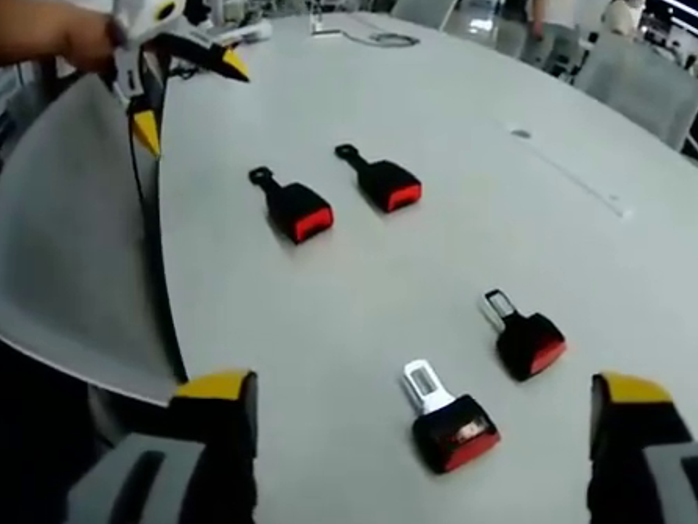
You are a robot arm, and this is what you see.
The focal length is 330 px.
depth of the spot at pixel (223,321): 282 mm
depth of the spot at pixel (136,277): 306 mm
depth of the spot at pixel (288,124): 514 mm
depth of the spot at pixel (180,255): 330 mm
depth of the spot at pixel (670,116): 557 mm
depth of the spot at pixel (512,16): 3139 mm
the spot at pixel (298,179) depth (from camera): 411 mm
